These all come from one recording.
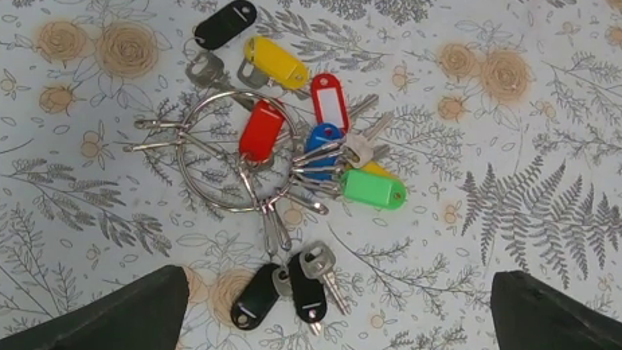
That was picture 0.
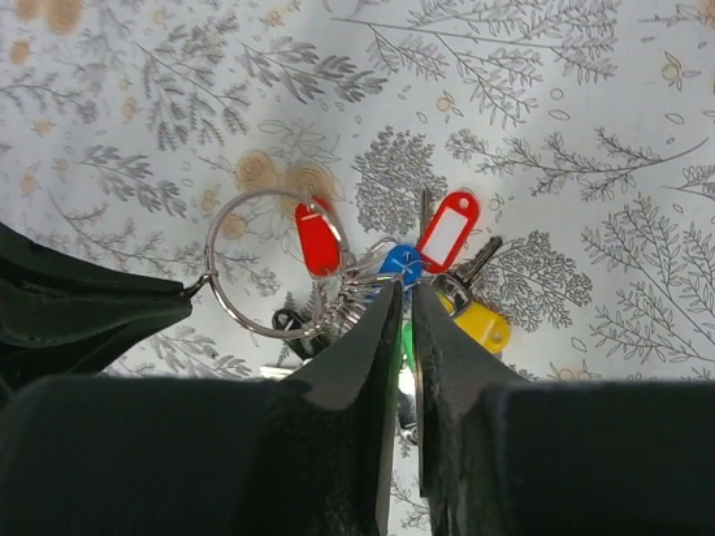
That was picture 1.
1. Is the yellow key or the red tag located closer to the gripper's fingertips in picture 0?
red tag
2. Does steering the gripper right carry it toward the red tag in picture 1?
yep
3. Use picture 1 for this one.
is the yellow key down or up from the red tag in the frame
down
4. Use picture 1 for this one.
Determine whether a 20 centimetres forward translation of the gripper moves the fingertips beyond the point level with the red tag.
yep
